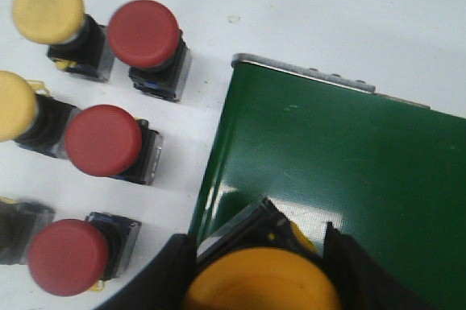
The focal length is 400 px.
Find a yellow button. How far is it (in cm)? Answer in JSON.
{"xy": [49, 18], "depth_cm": 21.2}
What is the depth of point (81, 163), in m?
0.208
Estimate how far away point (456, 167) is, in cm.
21.8
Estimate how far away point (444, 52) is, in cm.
29.4
